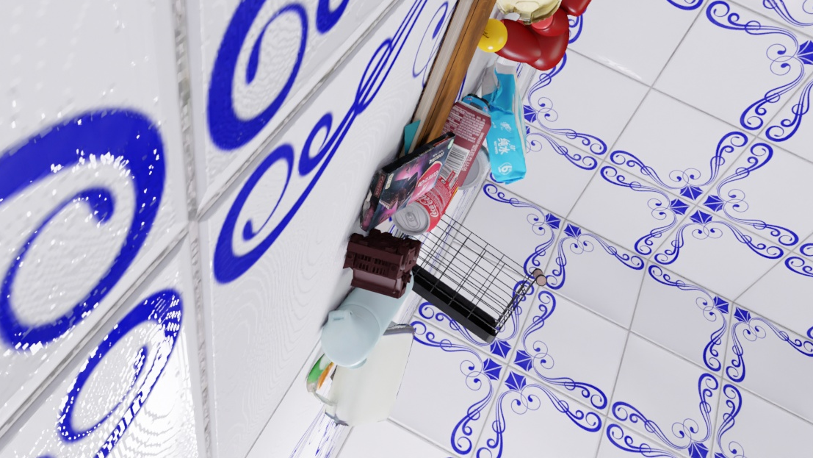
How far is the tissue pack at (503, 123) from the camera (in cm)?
115.8
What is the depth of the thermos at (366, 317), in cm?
87.2
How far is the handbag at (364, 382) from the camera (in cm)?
94.5
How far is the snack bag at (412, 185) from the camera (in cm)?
72.0
